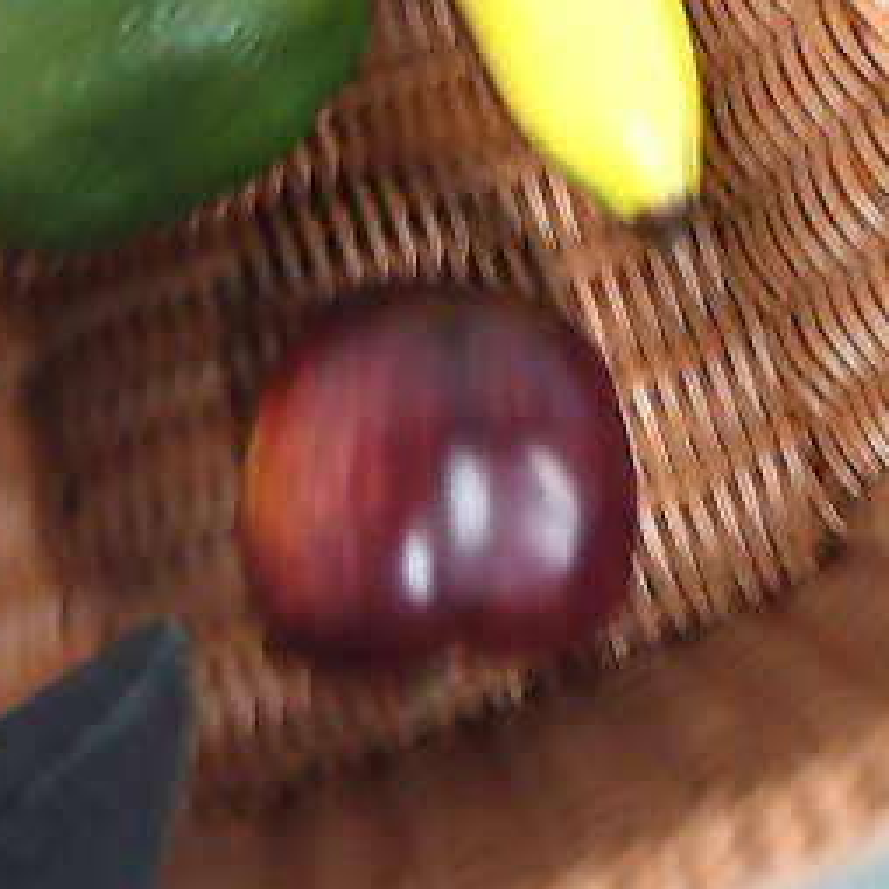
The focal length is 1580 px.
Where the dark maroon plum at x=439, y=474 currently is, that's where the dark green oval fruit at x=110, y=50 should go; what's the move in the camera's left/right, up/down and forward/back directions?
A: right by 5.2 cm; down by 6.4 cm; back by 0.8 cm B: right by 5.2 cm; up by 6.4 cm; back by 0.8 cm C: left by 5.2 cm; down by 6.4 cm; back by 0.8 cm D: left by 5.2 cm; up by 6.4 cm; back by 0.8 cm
A
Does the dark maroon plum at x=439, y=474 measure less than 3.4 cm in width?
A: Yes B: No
B
